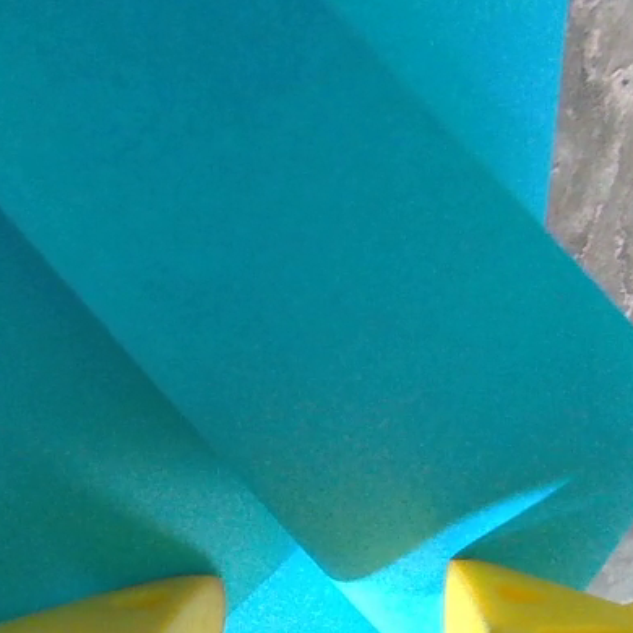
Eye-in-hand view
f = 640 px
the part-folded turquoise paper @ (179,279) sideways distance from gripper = left: 1.5cm
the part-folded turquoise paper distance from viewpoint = 6.5cm
